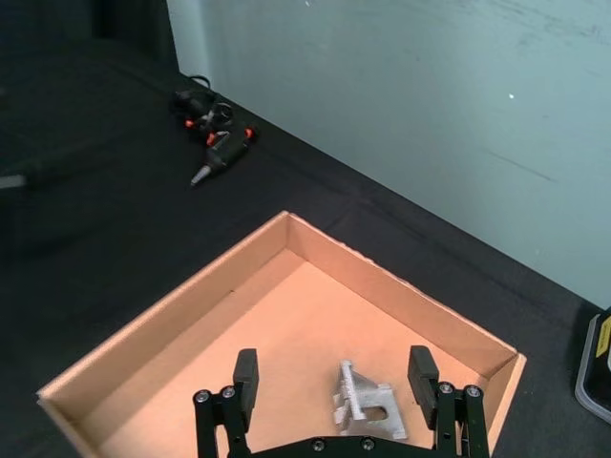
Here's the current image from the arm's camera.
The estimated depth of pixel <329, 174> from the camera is 42.4 cm.
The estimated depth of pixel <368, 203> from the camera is 39.3 cm.
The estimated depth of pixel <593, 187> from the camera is 51.7 cm.
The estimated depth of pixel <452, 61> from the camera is 56.3 cm.
